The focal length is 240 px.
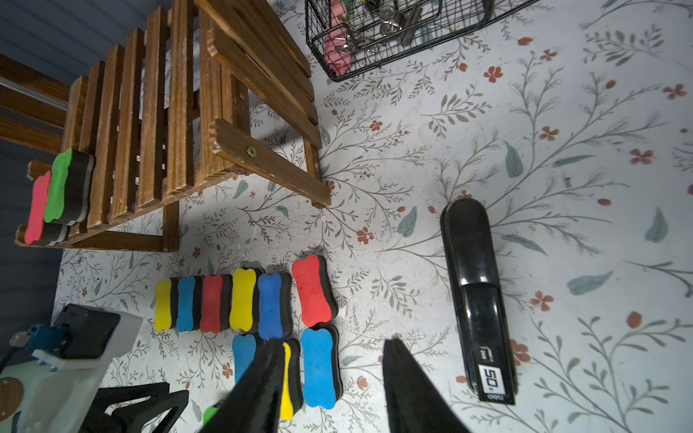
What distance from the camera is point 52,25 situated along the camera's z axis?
1.618 ft

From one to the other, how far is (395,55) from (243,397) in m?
0.35

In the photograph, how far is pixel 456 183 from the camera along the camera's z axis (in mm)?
256

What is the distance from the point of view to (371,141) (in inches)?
11.99

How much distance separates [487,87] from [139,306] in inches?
23.95

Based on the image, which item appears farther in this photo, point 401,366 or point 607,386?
point 607,386

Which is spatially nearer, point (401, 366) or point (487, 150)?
point (401, 366)

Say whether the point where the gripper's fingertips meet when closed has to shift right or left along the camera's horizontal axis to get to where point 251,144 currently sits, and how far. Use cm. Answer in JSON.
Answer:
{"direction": "left", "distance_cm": 6.6}

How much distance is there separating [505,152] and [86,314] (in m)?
0.38

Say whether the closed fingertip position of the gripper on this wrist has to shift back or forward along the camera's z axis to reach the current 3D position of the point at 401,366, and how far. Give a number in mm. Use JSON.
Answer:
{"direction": "back", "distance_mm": 19}

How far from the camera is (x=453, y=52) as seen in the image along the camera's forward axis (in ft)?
0.92

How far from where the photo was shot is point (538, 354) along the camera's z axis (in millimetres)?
204

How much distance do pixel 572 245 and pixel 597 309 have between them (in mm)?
48

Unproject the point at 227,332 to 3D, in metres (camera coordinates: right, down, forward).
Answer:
(-0.151, 0.158, 0.341)

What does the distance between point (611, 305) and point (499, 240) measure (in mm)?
85

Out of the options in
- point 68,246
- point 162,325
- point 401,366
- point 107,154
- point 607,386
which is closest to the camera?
point 401,366

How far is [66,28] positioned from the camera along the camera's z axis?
1.641 ft

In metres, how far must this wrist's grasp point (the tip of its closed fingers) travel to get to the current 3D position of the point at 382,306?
0.18

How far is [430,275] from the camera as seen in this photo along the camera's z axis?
0.25m

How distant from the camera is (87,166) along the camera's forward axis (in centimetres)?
25.7

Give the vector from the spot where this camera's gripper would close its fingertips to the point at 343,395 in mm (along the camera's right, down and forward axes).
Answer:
(9, 134, 167)

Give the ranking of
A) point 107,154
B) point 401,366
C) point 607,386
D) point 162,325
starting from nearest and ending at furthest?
point 401,366 → point 607,386 → point 107,154 → point 162,325

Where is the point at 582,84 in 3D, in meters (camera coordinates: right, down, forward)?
(0.231, -0.110, 0.226)

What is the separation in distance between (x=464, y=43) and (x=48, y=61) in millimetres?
869

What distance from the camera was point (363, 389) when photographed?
0.838 ft

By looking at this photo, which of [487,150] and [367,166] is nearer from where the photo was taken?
[487,150]

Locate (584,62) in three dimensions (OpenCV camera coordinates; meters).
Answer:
(0.236, -0.131, 0.229)
